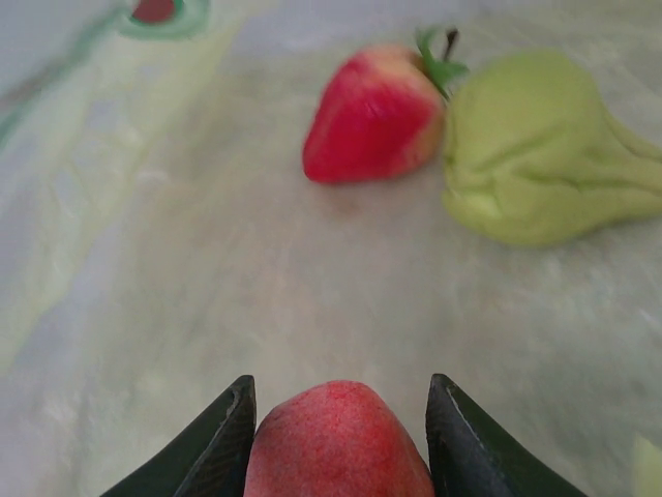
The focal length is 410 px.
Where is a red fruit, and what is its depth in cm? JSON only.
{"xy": [340, 448], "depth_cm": 7.6}
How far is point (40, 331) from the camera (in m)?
0.216
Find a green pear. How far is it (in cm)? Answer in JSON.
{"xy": [538, 150], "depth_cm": 12.7}
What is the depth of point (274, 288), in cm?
19.0
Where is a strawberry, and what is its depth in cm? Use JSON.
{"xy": [372, 115], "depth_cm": 17.0}
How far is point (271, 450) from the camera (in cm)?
8.1
